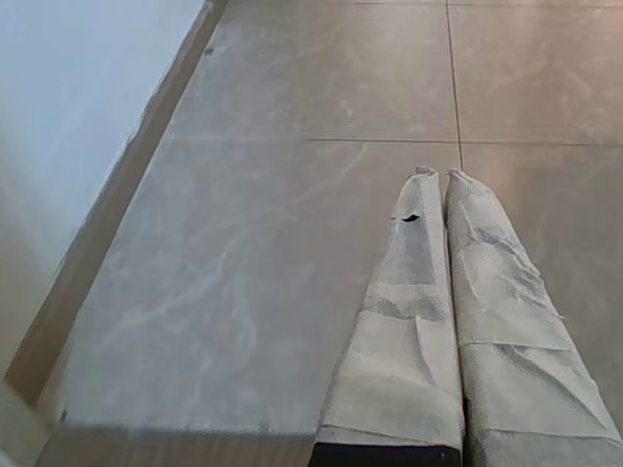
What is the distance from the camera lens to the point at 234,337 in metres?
0.895

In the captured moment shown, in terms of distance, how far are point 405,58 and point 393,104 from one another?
198 millimetres

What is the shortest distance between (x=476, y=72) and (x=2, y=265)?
1024 mm

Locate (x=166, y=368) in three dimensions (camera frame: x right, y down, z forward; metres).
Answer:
(-0.200, 0.190, 0.872)

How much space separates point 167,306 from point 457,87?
783 mm

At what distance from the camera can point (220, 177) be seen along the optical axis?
3.780ft

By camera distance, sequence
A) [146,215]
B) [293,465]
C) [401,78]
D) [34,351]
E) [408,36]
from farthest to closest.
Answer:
[408,36]
[401,78]
[146,215]
[34,351]
[293,465]

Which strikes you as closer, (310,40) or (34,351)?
(34,351)

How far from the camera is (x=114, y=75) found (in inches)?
42.03

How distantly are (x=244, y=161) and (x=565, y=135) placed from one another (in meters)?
0.643

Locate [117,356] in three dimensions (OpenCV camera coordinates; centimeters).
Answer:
(-27.2, 17.6, 89.3)

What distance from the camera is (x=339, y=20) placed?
156.0 centimetres

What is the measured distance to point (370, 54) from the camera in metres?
1.430

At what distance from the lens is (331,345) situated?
86.8 cm

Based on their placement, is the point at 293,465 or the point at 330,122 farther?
the point at 330,122

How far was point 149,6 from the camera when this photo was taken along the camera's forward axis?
120.7 centimetres

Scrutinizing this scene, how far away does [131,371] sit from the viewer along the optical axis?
87.4cm

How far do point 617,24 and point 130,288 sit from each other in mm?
1335

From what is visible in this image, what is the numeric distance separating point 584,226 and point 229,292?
0.606 meters

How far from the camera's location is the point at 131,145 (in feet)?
3.692

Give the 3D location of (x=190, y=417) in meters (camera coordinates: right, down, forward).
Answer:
(-0.156, 0.243, 0.816)

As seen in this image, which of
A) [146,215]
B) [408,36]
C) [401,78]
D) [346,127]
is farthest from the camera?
[408,36]

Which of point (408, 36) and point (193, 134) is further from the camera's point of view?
point (408, 36)
